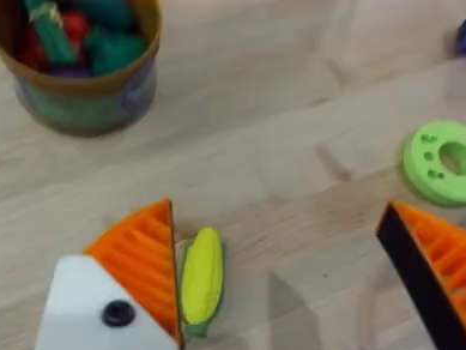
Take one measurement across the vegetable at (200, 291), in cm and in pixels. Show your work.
Real span ≈ 9.6 cm
Edges: (196, 335), (208, 227)
Span in pixels = √((208 − 196)² + (335 − 227)²) = 109 px
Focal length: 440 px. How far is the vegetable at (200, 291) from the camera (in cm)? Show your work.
Distance from the camera = focal length × real span / span in pixels = 440 × 9.6 / 109 = 38.8 cm
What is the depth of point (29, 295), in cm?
37.6
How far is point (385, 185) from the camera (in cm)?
45.9
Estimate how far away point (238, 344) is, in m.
0.373
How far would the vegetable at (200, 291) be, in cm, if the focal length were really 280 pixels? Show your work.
Distance from the camera = focal length × real span / span in pixels = 280 × 9.6 / 109 = 24.7 cm
